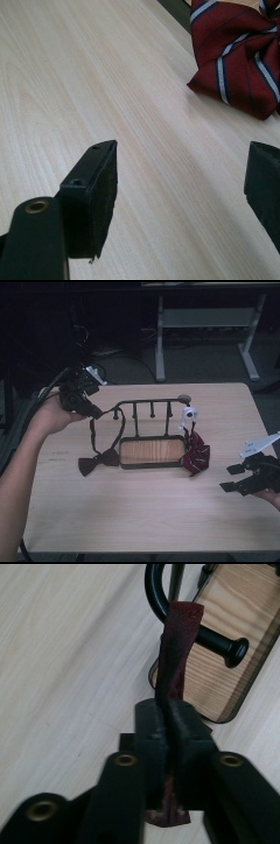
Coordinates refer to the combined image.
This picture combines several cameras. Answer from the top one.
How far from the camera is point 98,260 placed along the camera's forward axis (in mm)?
177

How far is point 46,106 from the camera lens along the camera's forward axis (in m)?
0.23

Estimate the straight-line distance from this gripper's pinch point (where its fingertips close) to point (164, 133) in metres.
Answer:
0.09

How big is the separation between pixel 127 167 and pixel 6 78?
0.15 metres

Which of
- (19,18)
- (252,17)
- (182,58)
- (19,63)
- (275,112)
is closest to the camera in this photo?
(252,17)

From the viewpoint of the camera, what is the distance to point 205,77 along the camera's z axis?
0.18 m

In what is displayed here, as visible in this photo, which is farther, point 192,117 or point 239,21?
point 192,117

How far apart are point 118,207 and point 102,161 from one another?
4.32 inches

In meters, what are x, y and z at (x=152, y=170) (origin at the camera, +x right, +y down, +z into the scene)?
(0.010, 0.023, 0.192)

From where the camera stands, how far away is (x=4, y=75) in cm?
25.5

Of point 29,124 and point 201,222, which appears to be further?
point 29,124

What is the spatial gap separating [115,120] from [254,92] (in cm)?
11.0

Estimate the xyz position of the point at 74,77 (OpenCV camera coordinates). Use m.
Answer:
(-0.060, -0.057, 0.238)

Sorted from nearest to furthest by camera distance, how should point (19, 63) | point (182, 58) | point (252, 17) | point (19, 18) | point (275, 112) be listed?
1. point (252, 17)
2. point (275, 112)
3. point (182, 58)
4. point (19, 63)
5. point (19, 18)

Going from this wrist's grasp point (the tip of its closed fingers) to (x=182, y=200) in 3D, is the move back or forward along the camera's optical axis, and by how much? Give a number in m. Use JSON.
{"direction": "forward", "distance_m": 0.069}

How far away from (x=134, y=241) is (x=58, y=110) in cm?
12.8

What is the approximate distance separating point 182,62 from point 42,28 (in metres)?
0.15

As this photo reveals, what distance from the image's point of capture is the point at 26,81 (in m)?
0.25

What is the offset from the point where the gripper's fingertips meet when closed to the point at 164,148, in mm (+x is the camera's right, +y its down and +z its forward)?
(3, 0, 85)

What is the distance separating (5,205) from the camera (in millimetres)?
205

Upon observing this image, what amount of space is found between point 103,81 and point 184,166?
107 millimetres

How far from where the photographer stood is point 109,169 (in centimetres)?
9.0

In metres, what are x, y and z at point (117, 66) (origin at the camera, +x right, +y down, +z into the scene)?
(-0.020, -0.066, 0.232)

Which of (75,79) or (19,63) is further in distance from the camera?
(19,63)

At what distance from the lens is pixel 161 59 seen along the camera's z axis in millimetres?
226

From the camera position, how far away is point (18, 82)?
0.814 ft

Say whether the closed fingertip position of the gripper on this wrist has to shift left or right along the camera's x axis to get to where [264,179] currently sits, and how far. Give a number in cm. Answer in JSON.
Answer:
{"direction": "right", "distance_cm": 2.7}
